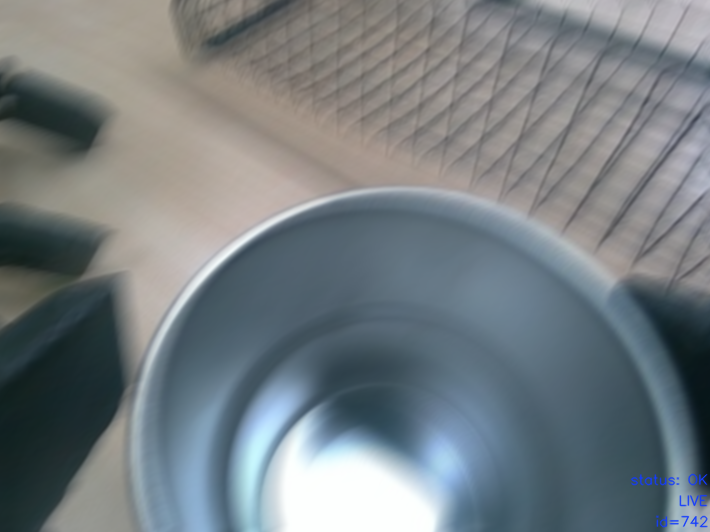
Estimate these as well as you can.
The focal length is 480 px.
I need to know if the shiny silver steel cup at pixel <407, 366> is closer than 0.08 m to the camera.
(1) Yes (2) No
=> 2
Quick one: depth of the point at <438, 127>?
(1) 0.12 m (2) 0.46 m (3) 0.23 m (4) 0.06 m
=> 3
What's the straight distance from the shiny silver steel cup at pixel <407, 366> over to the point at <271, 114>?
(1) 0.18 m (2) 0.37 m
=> 1
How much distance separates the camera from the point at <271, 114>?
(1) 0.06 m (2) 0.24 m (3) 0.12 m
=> 2
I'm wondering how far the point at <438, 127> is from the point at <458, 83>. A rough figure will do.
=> 0.04 m
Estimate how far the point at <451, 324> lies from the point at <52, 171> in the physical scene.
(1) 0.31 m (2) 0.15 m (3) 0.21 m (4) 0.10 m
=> 3
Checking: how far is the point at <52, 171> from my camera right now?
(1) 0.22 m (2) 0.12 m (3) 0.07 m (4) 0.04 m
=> 1
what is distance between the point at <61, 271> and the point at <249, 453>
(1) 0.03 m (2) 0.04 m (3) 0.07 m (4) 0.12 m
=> 4
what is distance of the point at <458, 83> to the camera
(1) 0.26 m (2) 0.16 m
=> 1
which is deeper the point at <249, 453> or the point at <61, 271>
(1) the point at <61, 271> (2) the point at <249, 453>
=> 1
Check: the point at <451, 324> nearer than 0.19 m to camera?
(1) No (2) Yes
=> 2
